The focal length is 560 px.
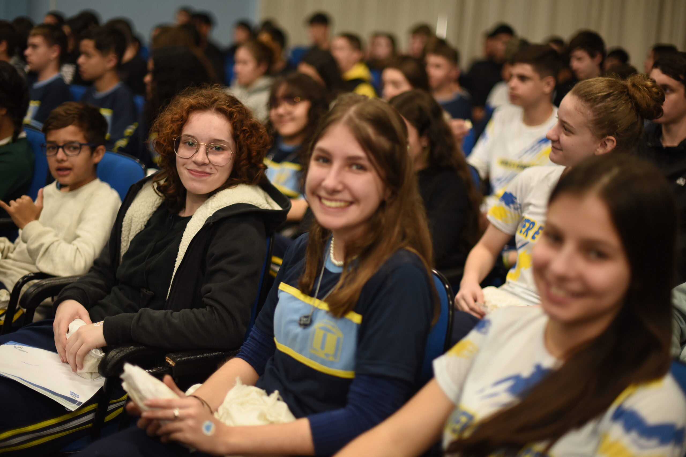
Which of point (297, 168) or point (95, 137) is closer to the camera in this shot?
point (95, 137)

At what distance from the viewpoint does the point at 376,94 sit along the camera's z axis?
5.59m

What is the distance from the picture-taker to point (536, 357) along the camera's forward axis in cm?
99

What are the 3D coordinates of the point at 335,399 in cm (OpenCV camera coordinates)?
(-2, 37, 121)

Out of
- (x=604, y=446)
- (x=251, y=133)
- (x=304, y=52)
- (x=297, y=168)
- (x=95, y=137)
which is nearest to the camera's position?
(x=604, y=446)

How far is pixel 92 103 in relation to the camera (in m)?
3.91

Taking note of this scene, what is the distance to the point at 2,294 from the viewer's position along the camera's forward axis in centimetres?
208

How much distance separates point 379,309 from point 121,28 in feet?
17.1

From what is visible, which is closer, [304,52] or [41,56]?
[41,56]

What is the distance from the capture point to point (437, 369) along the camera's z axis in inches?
42.9

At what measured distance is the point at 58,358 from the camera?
1671 mm

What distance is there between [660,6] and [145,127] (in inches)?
218

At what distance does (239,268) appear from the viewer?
5.29 feet

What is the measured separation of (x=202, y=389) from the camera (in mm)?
1345

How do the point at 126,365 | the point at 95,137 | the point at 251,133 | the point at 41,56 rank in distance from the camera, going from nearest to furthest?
1. the point at 126,365
2. the point at 251,133
3. the point at 95,137
4. the point at 41,56

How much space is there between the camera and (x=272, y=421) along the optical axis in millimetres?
1198

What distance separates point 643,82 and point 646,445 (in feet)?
4.55

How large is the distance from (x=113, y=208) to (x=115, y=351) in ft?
2.90

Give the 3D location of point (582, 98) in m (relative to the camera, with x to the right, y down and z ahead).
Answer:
(0.76, -0.41, 1.78)

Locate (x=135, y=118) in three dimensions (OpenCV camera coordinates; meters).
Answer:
(-1.42, -0.75, 3.84)

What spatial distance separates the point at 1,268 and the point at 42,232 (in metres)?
0.31

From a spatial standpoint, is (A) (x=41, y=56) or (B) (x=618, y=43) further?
(B) (x=618, y=43)

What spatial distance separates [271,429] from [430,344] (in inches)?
15.7
